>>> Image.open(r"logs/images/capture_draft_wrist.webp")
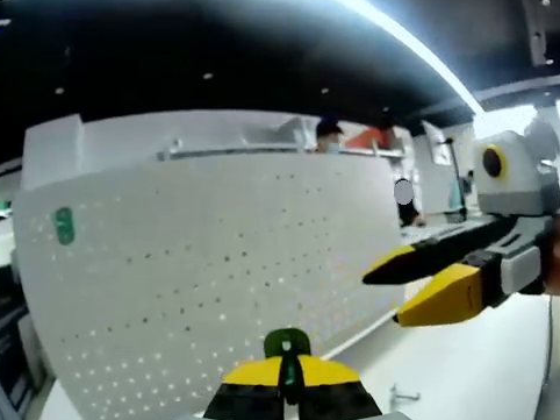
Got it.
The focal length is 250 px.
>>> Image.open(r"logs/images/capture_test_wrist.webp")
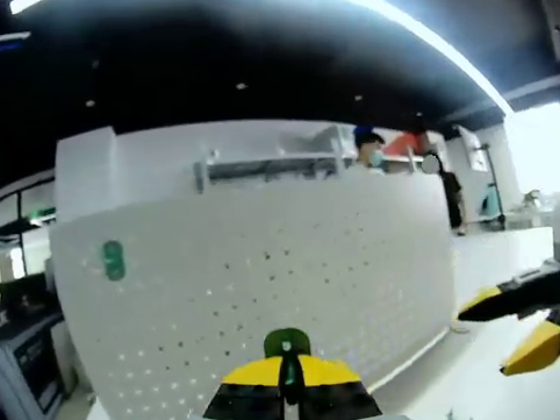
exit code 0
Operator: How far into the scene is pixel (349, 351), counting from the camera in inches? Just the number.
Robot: 12.6
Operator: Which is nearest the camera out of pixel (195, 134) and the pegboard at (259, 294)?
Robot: pegboard at (259, 294)
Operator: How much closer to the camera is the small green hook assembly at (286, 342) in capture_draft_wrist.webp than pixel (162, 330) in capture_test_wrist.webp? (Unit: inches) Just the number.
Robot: 4.7
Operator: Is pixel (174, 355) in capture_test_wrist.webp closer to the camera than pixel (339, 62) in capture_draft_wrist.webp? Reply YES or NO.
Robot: YES.
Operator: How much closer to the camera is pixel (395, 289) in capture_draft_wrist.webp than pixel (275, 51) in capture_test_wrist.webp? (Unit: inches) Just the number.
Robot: 61.8
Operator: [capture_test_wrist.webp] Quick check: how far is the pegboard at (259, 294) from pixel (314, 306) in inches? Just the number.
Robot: 3.1
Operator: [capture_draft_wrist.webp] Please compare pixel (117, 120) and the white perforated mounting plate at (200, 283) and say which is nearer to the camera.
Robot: white perforated mounting plate at (200, 283)
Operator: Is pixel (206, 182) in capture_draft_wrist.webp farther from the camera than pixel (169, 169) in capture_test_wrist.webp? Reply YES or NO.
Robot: NO.
